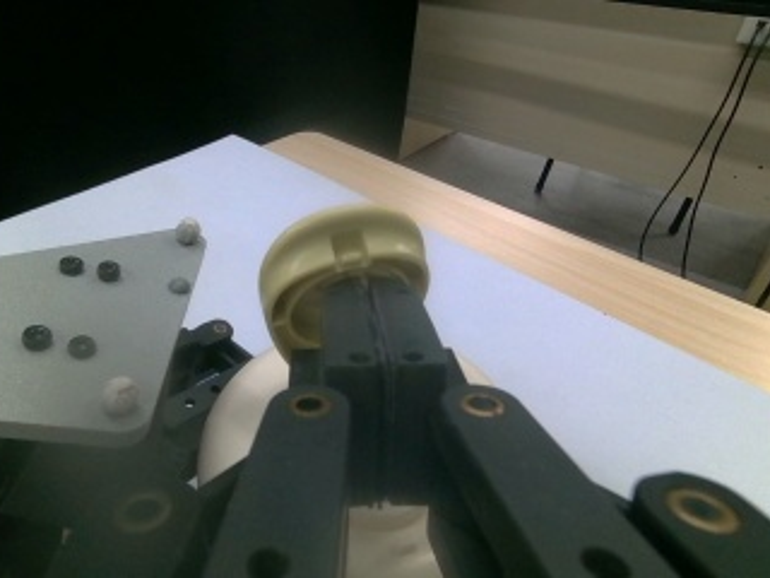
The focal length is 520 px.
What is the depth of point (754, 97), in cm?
105.3
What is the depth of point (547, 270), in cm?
38.9
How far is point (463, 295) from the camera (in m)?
0.336
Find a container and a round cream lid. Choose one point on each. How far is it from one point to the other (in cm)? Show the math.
Container: pixel (249, 410), depth ~ 11.4 cm
Round cream lid: pixel (340, 258), depth ~ 10.0 cm
Gap across the image ~ 3.8 cm
Depth gap = 11.4 - 10.0 = 1.4 cm
Straight-line distance = sqrt(gap across the image**2 + depth gap**2) = sqrt(3.8**2 + 1.4**2) = 4.0 cm
